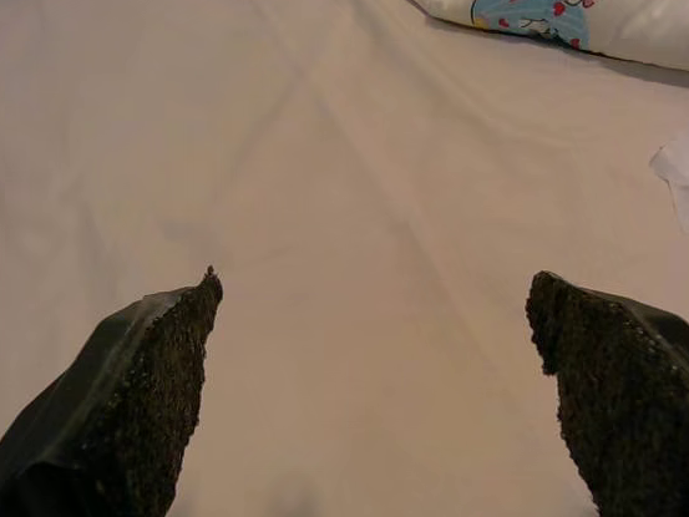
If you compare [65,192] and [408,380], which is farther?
[65,192]

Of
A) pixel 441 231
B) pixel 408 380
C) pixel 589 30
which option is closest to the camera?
pixel 408 380

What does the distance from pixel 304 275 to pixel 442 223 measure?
5.24 inches

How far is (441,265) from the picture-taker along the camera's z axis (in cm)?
43.5

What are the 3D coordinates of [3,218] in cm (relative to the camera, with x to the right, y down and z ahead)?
(-33.6, -3.9, 48.3)

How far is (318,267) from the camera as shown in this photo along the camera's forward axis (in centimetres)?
43.9

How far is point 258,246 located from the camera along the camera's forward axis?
0.455 metres

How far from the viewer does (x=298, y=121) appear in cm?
54.6

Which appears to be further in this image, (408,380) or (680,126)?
(680,126)

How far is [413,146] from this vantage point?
1.692 feet

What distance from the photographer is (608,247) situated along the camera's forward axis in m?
0.436

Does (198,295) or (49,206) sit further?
(49,206)

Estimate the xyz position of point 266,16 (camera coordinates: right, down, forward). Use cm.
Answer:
(-10.5, -32.2, 66.8)

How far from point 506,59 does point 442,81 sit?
0.261ft

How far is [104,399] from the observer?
0.202 ft

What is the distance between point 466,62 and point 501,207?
21.0 cm

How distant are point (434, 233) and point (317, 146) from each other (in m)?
0.159

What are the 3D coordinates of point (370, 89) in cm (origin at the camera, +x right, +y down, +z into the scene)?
(2.8, -19.0, 57.0)

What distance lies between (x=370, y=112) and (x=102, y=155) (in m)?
0.290

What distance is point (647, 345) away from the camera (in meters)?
0.073

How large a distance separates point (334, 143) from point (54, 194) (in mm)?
289

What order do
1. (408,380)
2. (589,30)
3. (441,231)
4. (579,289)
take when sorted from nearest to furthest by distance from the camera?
1. (579,289)
2. (408,380)
3. (441,231)
4. (589,30)

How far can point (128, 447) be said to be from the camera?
6.5 cm
